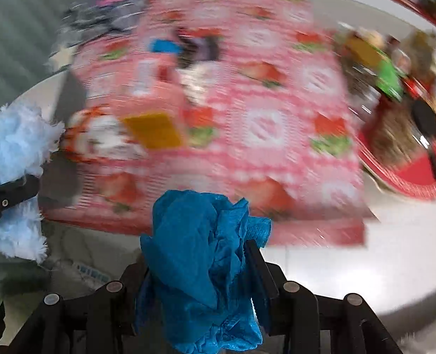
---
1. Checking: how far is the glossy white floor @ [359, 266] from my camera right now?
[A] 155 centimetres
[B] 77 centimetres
B
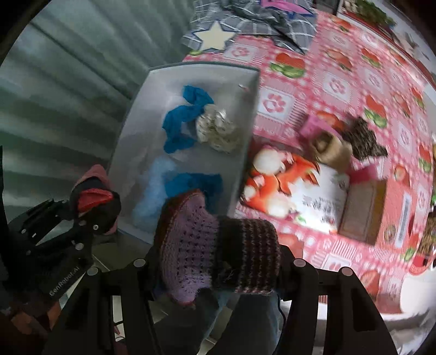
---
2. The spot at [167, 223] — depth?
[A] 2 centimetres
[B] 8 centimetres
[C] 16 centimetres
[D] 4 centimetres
B
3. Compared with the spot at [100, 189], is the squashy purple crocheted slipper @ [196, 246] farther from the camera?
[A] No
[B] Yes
A
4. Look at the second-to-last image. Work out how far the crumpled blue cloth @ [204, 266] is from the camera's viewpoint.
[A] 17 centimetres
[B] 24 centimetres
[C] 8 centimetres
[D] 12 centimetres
C
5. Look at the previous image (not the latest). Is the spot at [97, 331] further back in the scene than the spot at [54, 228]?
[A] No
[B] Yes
A
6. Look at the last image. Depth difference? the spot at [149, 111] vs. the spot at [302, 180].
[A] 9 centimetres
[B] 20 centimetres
A
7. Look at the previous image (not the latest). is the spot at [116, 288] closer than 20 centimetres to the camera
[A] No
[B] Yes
B
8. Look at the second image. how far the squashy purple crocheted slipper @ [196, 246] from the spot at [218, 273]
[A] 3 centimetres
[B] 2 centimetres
B
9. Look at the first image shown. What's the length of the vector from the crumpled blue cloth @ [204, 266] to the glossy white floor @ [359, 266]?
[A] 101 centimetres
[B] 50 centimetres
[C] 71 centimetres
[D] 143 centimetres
A
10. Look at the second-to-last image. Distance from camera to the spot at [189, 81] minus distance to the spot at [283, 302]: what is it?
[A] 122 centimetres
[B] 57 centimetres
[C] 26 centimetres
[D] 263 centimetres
C
